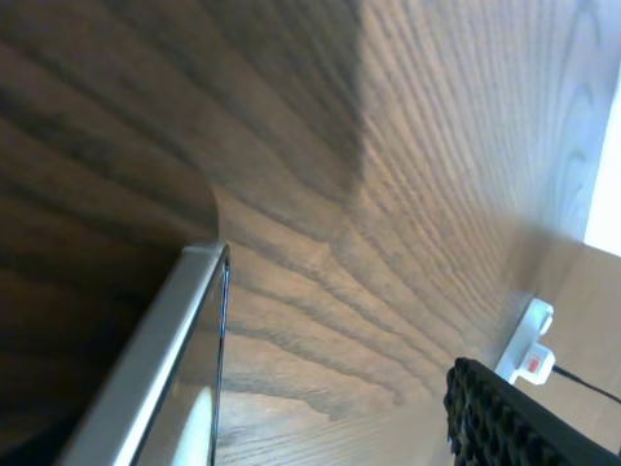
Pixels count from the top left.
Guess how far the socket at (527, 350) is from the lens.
22.4 in
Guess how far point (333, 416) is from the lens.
7.4 in
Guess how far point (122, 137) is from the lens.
2.6 in
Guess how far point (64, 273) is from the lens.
2.7 in
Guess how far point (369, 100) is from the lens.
4.4 in
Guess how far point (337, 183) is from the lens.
4.6 in
